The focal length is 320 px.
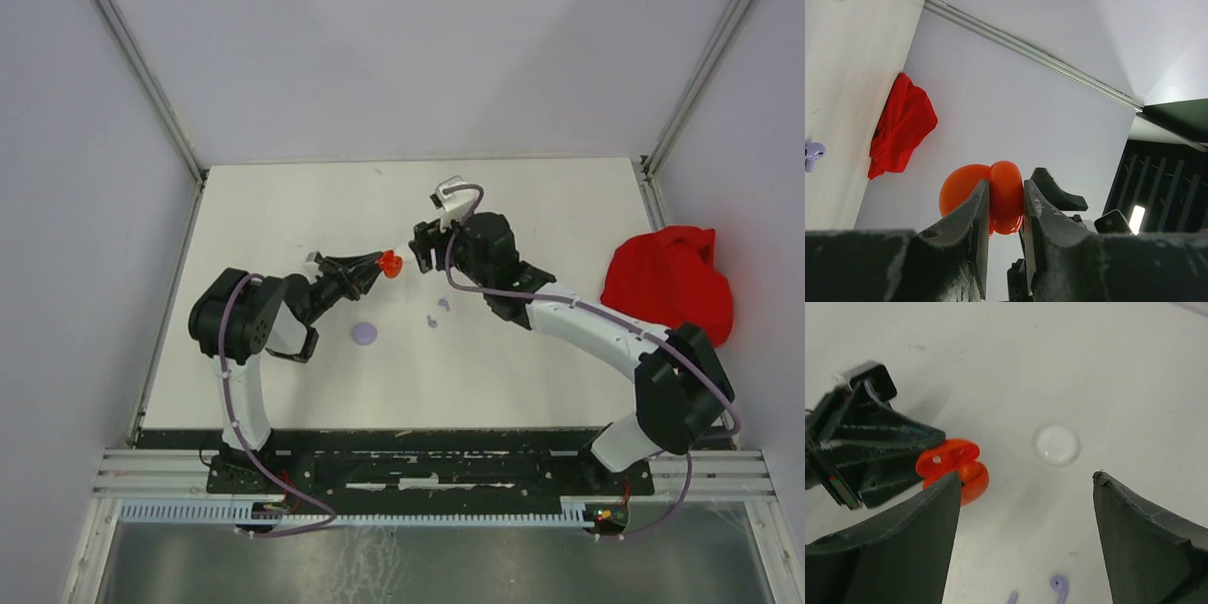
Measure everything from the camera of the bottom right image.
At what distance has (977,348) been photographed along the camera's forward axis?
457 millimetres

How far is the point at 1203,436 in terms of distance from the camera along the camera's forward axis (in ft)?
1.204

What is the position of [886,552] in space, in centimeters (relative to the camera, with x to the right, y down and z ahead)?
(-2.7, 2.2, 7.5)

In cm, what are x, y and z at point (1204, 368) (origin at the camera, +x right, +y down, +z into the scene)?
(26.5, -11.4, 40.3)

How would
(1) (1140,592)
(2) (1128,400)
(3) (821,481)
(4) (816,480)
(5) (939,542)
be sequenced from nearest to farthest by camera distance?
(1) (1140,592), (5) (939,542), (3) (821,481), (4) (816,480), (2) (1128,400)

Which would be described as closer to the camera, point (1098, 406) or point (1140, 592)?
point (1140, 592)

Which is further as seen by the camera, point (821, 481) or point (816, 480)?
point (816, 480)

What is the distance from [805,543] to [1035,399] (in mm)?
313

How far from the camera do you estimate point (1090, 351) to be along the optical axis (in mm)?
434

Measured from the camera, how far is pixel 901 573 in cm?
8.4

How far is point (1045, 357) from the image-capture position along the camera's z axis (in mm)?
437

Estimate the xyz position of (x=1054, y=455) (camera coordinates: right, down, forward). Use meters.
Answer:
(0.056, 0.002, 0.369)

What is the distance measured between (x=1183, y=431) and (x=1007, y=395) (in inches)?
8.83

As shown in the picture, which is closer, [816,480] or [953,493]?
[953,493]

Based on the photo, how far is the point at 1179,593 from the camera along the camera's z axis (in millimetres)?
63

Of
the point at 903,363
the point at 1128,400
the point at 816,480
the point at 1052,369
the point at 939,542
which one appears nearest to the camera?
the point at 939,542

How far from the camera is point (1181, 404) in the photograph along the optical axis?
0.387 m

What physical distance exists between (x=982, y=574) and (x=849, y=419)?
19.7cm

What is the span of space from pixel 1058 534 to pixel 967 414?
18.6 cm

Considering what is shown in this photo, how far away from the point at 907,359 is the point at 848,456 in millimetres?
271

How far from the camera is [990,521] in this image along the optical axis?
35.8 centimetres

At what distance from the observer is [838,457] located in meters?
0.229

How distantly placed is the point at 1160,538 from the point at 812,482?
27.6 cm
